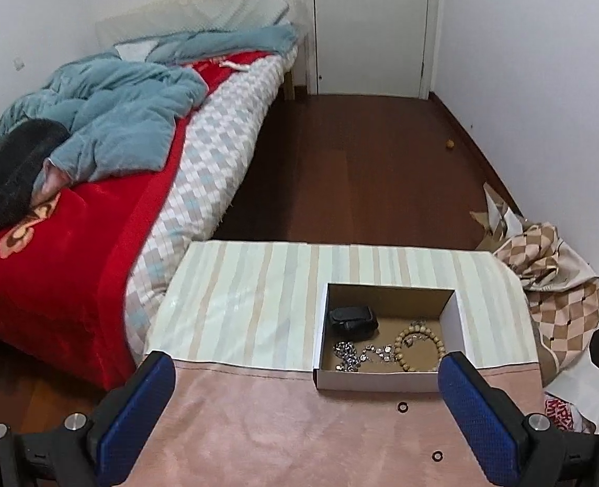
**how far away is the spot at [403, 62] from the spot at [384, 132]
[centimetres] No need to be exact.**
approximately 74 centimetres

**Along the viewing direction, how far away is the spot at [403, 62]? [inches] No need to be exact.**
approximately 77 inches

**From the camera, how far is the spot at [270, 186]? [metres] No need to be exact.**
approximately 1.39 metres

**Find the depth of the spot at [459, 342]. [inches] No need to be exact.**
approximately 13 inches

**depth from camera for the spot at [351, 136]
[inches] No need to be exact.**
approximately 67 inches

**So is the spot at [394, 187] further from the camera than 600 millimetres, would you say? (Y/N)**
Y

